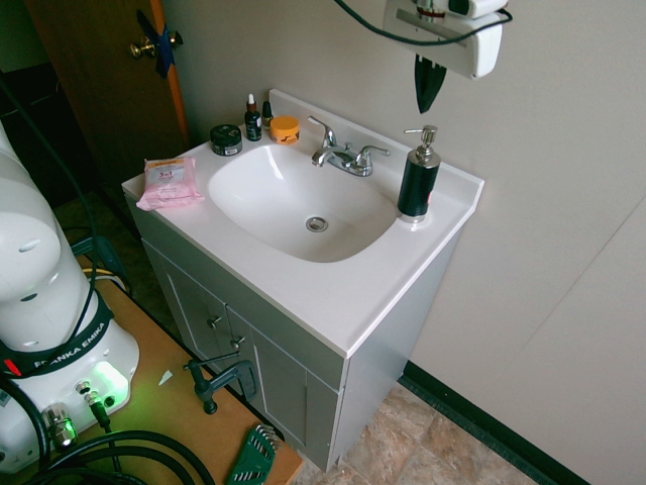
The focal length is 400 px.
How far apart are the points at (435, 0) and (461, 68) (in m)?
0.094
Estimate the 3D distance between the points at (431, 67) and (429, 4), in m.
0.099
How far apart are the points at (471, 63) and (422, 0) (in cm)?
10.5
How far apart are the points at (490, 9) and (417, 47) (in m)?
0.131
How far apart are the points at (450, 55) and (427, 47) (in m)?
0.045
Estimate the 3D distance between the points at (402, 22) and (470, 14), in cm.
14.0
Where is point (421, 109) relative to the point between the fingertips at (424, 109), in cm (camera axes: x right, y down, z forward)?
-0.8, 0.3, -1.0
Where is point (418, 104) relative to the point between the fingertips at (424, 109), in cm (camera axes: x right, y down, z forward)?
-1.3, -0.5, -1.0
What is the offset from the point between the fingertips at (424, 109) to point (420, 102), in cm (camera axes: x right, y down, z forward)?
-1.1, -0.7, -1.6
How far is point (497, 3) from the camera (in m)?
0.487
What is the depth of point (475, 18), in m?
0.495
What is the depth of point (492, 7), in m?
0.486
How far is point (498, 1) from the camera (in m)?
0.486
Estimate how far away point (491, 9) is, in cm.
48.7
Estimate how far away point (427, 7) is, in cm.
53.6
